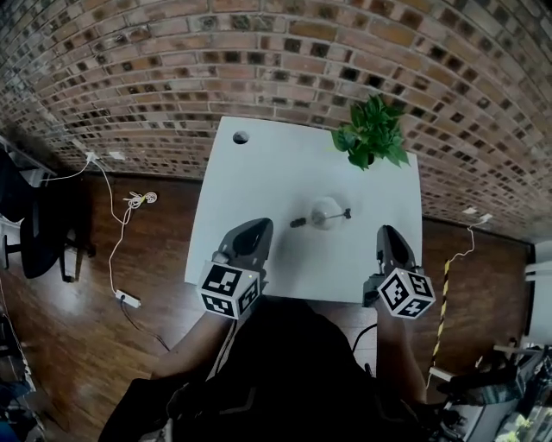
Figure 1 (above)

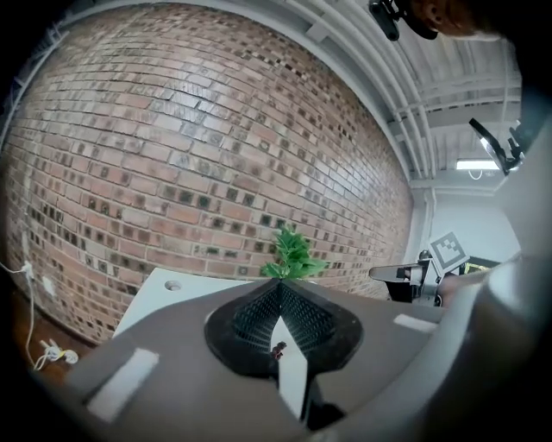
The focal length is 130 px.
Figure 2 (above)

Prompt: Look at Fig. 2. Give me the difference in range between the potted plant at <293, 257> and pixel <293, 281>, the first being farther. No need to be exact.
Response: 379 millimeters

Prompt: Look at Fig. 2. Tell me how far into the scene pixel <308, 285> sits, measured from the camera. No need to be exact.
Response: 96 millimeters

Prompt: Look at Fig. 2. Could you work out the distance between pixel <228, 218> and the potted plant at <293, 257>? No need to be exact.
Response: 290 millimeters

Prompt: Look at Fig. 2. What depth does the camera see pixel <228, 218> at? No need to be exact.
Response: 487 millimeters

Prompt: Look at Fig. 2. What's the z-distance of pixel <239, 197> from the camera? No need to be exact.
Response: 497 millimeters

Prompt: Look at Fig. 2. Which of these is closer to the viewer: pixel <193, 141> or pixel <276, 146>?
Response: Pixel <193, 141>

